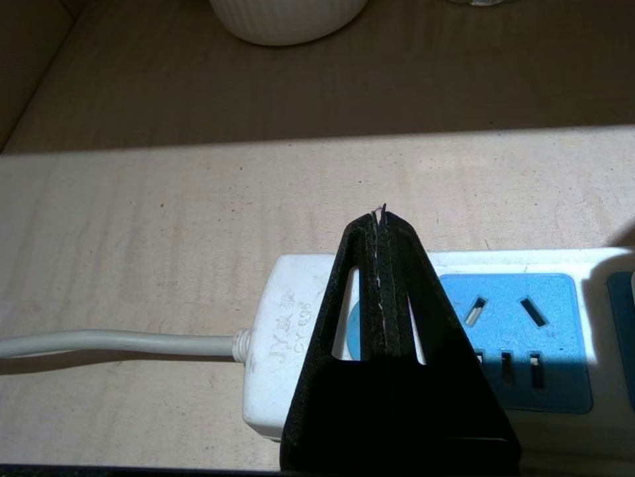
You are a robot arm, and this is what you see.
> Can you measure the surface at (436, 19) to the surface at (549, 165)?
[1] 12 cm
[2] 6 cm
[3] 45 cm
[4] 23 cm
1
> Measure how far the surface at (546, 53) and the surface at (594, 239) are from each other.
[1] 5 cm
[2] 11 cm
2
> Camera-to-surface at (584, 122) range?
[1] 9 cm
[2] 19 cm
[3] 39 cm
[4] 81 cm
2
